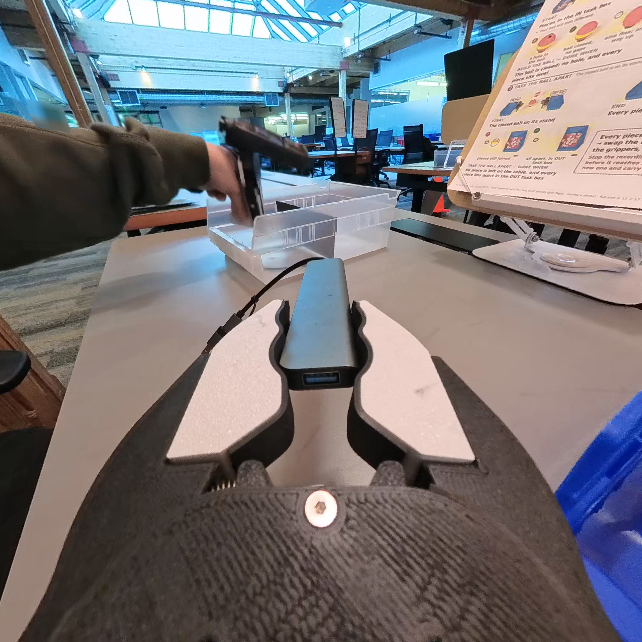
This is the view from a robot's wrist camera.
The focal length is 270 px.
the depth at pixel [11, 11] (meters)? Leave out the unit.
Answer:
4.226
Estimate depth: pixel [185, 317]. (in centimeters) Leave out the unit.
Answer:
34.2
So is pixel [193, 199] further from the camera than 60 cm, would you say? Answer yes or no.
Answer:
Yes.
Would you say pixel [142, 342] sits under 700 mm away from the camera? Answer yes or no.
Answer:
Yes.
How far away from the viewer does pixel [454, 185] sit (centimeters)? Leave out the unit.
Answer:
41.7
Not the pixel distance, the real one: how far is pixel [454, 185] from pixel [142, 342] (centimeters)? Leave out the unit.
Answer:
48.3
